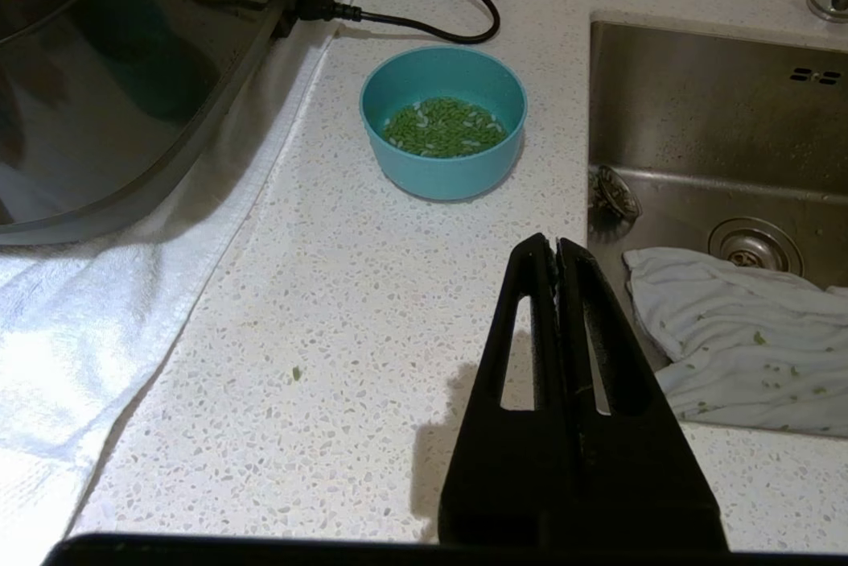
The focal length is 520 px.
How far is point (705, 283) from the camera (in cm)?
54.7
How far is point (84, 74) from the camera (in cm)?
21.6
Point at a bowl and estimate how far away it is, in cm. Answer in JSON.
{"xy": [443, 120], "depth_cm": 37.6}
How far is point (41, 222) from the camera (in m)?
0.247
